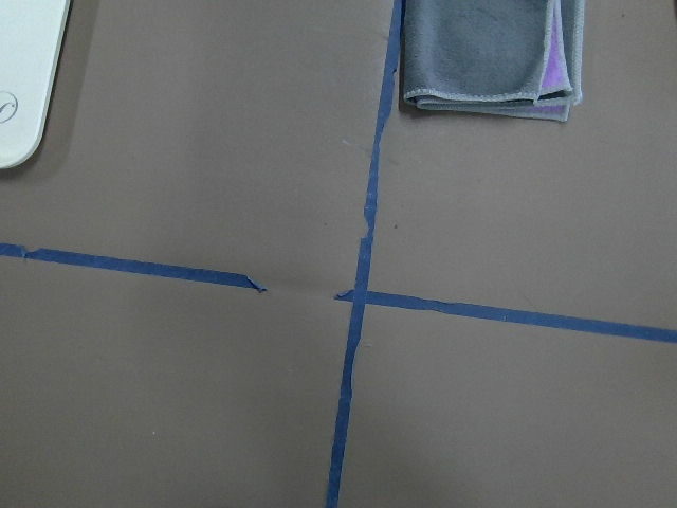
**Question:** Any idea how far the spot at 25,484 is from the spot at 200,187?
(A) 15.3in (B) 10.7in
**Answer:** B

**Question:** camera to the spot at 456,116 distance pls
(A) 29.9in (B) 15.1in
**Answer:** B

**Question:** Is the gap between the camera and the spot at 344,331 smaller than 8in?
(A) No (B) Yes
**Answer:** A

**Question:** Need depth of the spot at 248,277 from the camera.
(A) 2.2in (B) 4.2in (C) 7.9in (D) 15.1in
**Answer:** D

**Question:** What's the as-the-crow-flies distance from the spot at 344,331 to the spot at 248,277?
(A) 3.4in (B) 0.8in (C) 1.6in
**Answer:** A

